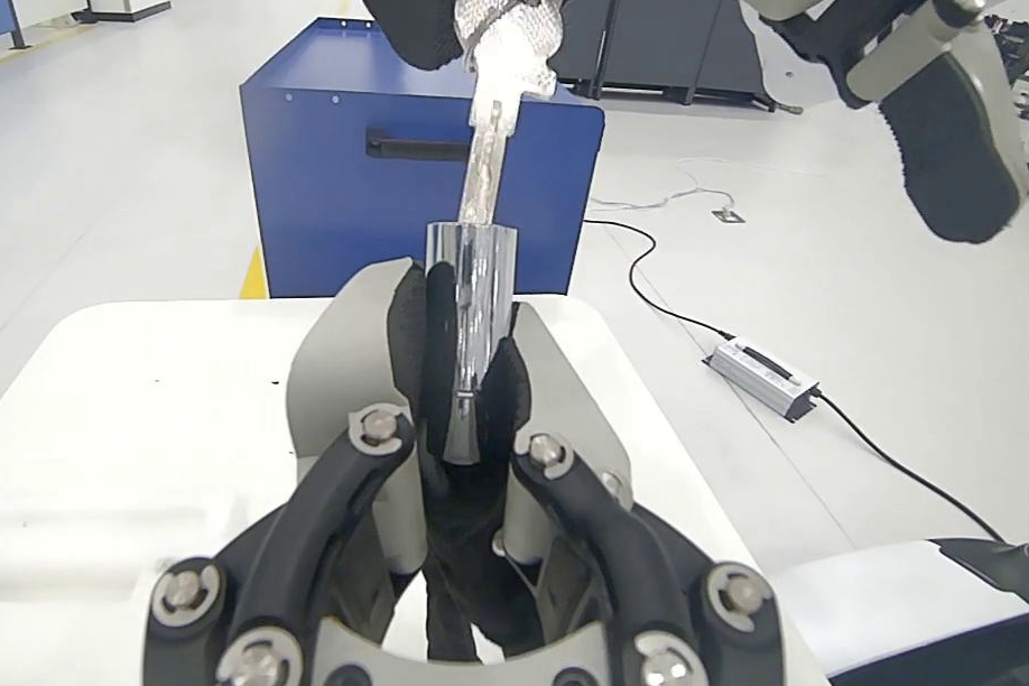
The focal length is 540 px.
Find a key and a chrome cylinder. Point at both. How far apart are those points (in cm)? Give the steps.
Key: at (504, 20), depth ~ 11.9 cm
Chrome cylinder: at (480, 255), depth ~ 10.8 cm
Offset across the image ~ 5.4 cm
Depth offset = 11.9 - 10.8 = 1.1 cm
Distance = sqrt(offset across the image**2 + depth offset**2) = sqrt(5.4**2 + 1.1**2) = 5.5 cm
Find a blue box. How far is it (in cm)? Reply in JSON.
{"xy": [355, 139], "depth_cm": 59.8}
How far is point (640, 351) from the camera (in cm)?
161.3
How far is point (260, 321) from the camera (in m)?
0.586
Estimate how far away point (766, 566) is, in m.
1.045
